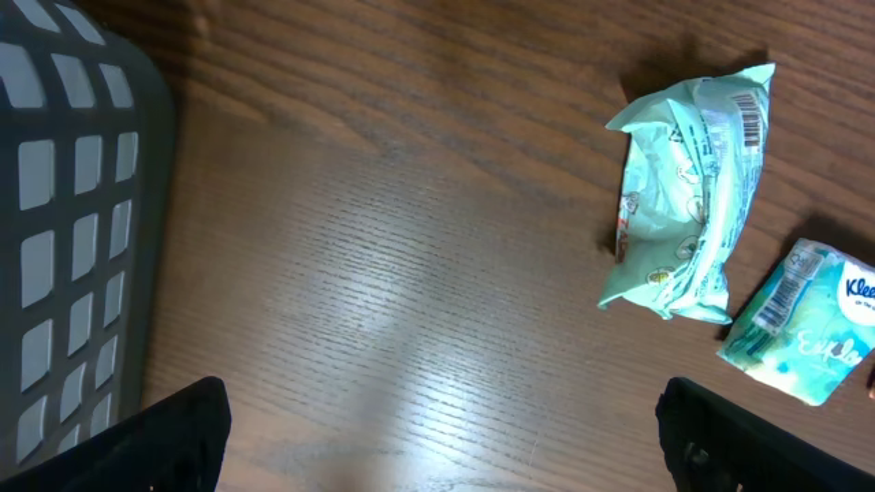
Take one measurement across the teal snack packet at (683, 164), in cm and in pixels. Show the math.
Physical size ≈ 11.2 cm
Edge pixels: (667, 318), (693, 80)
Apparent size = √((693 - 667)² + (318 - 80)²) = 239 px
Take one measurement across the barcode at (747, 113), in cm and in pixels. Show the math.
Physical size ≈ 2.4 cm
Edge pixels: (742, 93), (757, 145)
Apparent size = √((757 - 742)² + (145 - 93)²) = 54 px
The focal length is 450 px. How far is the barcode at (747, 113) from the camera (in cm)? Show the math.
Depth = focal length · physical size / apparent size = 450 · 2.4 / 54 = 20.0 cm
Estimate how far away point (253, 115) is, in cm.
23.2
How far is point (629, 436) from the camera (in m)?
0.275
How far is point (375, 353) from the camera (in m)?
0.270
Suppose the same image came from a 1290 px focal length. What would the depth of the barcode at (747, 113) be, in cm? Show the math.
Depth = focal length · physical size / apparent size = 1290 · 2.4 / 54 = 57.3 cm
